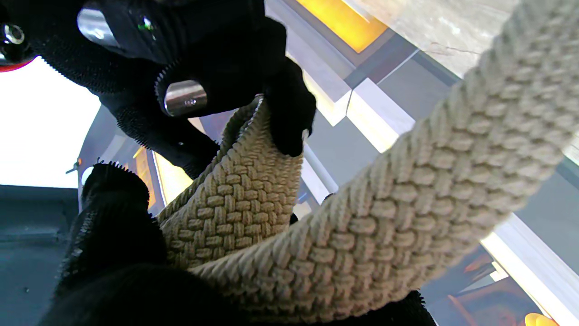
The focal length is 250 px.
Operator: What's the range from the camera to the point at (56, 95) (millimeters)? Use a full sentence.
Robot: Measured from the camera, the point at (56, 95) is 936 mm away.
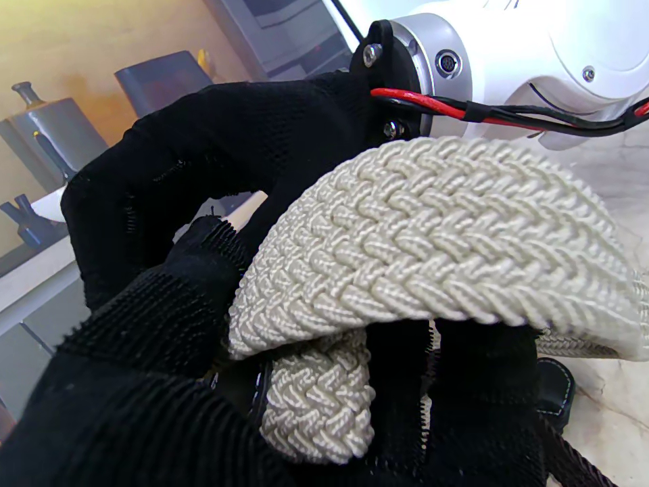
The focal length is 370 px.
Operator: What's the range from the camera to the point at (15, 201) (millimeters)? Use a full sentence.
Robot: Measured from the camera, the point at (15, 201) is 353 mm away.
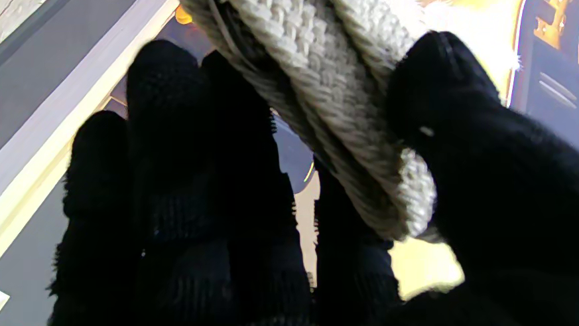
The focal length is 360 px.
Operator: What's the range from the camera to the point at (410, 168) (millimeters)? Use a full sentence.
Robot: Measured from the camera, the point at (410, 168) is 97 mm away.
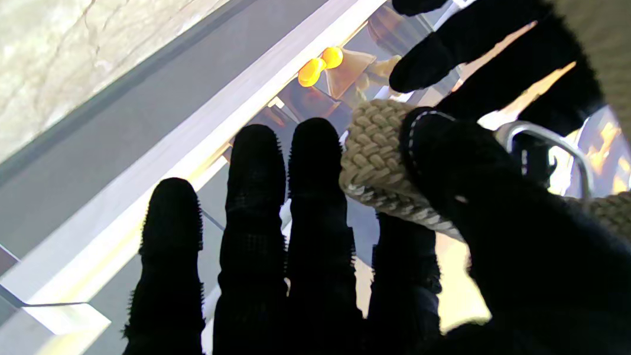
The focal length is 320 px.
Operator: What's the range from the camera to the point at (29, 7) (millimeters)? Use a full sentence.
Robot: Measured from the camera, the point at (29, 7) is 195 mm away.
